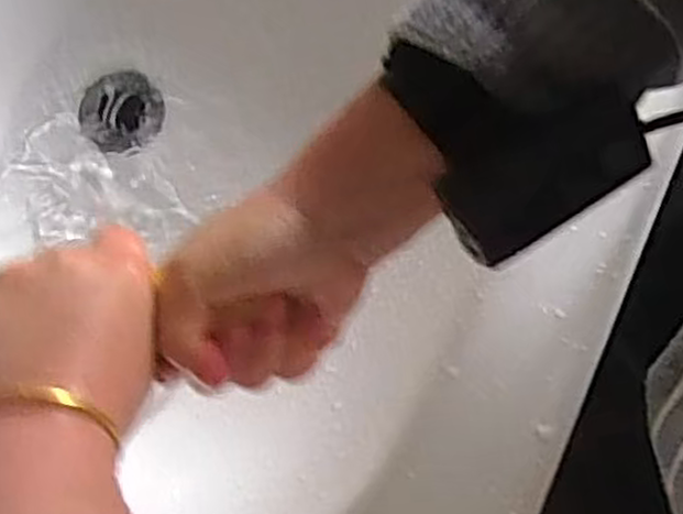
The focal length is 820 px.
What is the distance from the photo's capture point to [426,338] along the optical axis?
429 mm

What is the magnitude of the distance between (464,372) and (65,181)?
30.0 cm

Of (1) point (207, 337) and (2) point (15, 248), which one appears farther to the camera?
(2) point (15, 248)

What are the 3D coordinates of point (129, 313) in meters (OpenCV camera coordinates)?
(-0.076, 0.020, 0.290)

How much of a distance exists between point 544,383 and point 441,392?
47mm

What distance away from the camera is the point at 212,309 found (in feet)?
1.00

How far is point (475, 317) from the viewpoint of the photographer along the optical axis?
1.298 feet

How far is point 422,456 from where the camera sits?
0.38 metres

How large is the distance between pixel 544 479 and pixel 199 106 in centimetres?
32.9

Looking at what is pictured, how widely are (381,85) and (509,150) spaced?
0.189 ft

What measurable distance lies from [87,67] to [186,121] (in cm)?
7.9

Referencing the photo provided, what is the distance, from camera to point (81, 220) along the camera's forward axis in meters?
0.53

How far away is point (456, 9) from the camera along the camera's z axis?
0.941 ft

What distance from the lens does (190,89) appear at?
55.9 centimetres

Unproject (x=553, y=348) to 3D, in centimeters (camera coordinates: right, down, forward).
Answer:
(9.7, 4.1, 39.6)

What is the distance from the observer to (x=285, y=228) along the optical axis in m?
0.31

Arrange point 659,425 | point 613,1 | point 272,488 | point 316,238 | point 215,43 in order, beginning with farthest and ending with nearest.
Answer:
point 215,43 > point 272,488 > point 659,425 > point 316,238 > point 613,1

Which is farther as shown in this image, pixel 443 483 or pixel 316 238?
pixel 443 483

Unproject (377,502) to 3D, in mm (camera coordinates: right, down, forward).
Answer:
(15, 109, 377)

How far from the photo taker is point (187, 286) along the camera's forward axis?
11.53 inches

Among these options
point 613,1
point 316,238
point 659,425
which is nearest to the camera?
point 613,1

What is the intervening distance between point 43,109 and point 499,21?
0.37 meters

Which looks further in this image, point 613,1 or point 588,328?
point 588,328
